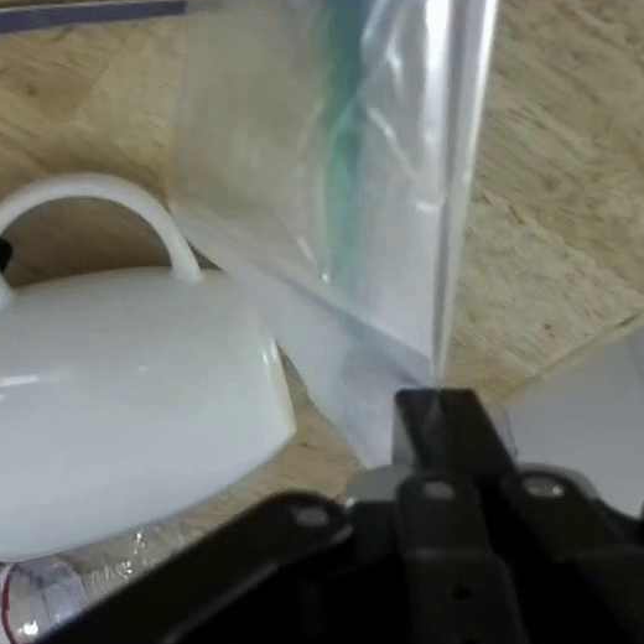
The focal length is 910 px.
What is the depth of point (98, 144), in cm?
29.9
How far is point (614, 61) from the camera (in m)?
0.273
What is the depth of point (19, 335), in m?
0.302
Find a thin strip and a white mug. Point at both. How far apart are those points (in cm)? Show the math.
Thin strip: at (56, 19), depth ≈ 26.1 cm
White mug: at (94, 399), depth ≈ 29.7 cm
Difference across the image ≈ 11.2 cm
Depth difference = 29.7 - 26.1 = 3.6 cm
Straight-line distance = sqrt(difference across the image^2 + depth difference^2) = sqrt(11.2^2 + 3.6^2) = 11.8 cm
